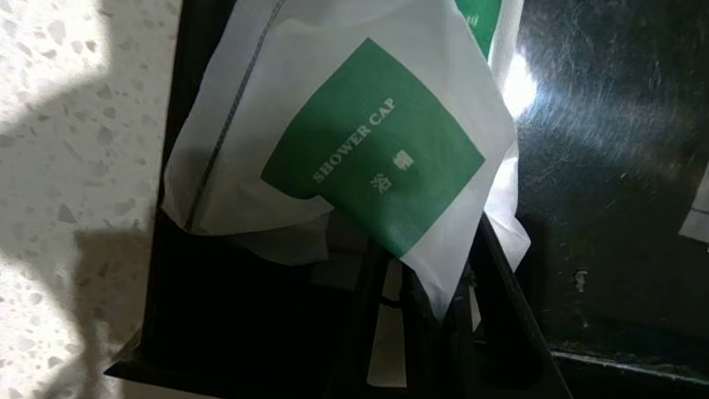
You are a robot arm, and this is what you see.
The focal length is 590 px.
1. How much is the distance from the surface at (670,344) to the surface at (78,196), in cm? Roughly is fine. Leave out the unit.
17
2. Depth reading at the surface at (670,344), in cm? Roughly is fine. Leave out the unit.
16
3. Give me the range from the camera to the surface at (8,155). Give it in cm. Roughly is fine. Leave out the unit.
16
4. How much distance separates the camera from the surface at (643,69), in cm? Roughly is fine. Leave out the unit.
15
5. Tell me if the surface at (504,3) is nearer to the camera than 30 centimetres.
Yes
6. what depth is the surface at (78,196) at
Give it in cm. Roughly is fine. Leave out the unit.
17
7. Less than 7 centimetres between the lens and the surface at (636,200)?
No
